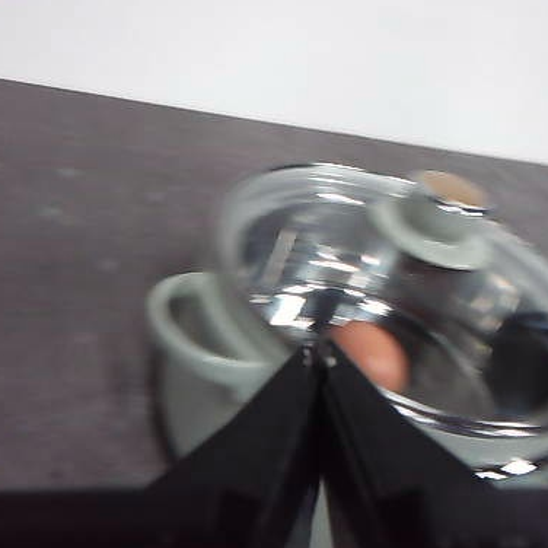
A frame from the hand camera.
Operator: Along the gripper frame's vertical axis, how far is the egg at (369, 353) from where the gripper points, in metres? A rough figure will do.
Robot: 0.15 down
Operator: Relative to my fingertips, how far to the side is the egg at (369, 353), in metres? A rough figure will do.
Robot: 0.03 right
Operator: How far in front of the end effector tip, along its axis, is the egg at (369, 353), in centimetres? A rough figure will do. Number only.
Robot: 25
